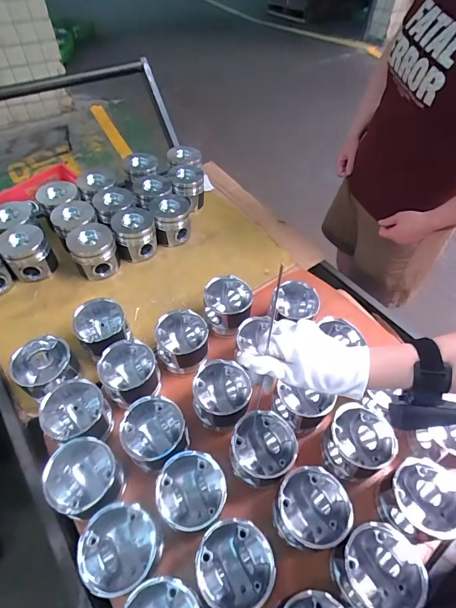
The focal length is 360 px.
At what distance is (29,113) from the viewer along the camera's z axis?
205.2 centimetres

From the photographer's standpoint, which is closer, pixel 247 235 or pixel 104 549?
pixel 104 549

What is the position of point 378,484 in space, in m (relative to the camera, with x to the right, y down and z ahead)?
(0.239, 0.287, 0.566)

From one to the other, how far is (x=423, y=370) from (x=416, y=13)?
0.66 meters

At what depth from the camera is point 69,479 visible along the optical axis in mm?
509

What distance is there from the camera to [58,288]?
0.79m

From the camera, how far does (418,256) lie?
0.88m

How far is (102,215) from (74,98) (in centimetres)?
189.4

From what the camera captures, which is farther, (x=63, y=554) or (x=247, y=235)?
(x=247, y=235)

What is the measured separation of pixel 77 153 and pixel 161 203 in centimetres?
154.2

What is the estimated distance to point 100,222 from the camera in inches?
31.88

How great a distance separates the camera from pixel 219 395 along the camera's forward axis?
2.012 ft

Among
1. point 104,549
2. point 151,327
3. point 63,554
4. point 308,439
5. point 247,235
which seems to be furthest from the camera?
point 247,235

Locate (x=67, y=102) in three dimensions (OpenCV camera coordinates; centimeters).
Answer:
(-91.6, -115.2, 203.9)

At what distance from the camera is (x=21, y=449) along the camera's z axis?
56.5 cm

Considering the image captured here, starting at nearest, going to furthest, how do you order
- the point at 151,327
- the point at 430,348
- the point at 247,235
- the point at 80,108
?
the point at 430,348 → the point at 151,327 → the point at 247,235 → the point at 80,108

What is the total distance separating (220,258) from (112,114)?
184.4cm

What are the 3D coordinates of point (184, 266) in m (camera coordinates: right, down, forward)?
(-0.103, -0.089, 0.842)

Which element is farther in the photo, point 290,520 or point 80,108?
point 80,108

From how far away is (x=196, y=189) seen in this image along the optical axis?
91.1 cm

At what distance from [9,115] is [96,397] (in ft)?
7.18

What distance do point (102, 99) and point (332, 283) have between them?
2.09m

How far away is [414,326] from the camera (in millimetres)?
1804
